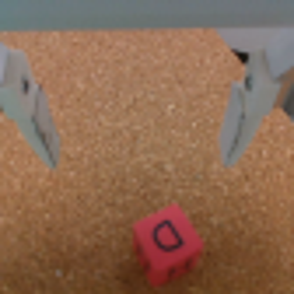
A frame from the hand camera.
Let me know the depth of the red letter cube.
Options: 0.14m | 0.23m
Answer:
0.23m
